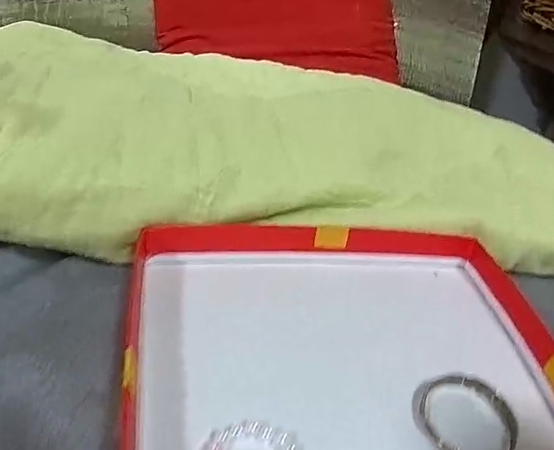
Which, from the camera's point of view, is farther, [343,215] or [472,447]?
[343,215]

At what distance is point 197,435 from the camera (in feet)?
0.731

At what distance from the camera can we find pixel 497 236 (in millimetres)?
400

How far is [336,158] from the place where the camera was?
39.2 cm

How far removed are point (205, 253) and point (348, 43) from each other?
23.36 inches

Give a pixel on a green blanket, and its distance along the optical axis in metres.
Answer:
(141,160), 0.335 metres

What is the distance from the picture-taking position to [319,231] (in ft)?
1.212

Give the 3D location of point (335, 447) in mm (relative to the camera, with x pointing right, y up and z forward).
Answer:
(32, -106, 227)

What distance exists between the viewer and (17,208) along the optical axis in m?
0.304

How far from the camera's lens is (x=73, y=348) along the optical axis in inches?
10.58

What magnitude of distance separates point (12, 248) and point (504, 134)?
1.525 ft

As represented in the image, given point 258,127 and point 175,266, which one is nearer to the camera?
point 175,266

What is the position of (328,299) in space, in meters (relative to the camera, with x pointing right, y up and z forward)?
(0.035, -0.049, 0.333)

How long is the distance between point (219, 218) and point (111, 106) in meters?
0.125

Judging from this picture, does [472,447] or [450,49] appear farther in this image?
[450,49]

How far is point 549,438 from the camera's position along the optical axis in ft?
0.839

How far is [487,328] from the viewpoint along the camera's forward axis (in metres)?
0.337

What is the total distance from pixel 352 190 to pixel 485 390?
7.02 inches
